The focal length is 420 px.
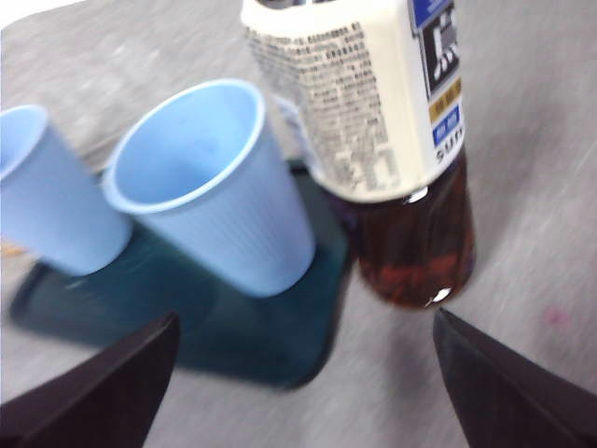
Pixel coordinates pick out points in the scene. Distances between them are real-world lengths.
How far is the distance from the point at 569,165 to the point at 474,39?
0.149 meters

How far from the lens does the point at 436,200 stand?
15.8cm

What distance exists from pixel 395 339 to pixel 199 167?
150mm

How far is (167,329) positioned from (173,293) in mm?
189

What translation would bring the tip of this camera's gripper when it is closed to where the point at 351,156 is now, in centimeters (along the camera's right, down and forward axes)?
(1.4, -5.2, 1.6)

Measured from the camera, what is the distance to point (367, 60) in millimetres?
111

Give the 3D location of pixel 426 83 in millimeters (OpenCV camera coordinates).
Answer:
(34, -39, 119)

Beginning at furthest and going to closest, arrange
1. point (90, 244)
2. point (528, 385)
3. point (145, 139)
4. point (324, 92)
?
point (90, 244), point (145, 139), point (324, 92), point (528, 385)

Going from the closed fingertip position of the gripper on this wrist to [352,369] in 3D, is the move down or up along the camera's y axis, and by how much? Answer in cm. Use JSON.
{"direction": "down", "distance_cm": 4.8}

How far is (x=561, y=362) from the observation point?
0.194 metres

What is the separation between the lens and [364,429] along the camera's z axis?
0.205 metres

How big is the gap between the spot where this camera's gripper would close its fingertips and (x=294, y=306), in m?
0.132

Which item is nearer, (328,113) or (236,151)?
(328,113)

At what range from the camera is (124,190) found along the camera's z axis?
8.02 inches

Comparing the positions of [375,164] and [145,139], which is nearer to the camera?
[375,164]

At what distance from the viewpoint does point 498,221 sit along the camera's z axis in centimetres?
24.4

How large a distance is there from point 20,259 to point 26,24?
25.27 inches

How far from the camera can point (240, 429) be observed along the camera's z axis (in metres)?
0.225

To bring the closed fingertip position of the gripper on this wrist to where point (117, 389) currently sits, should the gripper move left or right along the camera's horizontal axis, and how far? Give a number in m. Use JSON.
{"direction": "left", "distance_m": 0.041}

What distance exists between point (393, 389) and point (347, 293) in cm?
6.0

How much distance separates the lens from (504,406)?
86mm

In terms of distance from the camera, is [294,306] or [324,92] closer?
[324,92]

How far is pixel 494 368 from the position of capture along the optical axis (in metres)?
0.088

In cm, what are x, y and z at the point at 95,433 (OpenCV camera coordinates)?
(-4.1, 4.1, 8.3)

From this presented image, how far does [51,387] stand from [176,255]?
23.6 cm

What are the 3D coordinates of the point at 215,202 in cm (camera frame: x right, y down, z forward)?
(-3.9, -0.9, 18.1)

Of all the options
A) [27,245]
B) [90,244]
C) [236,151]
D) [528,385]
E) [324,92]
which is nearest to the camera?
[528,385]
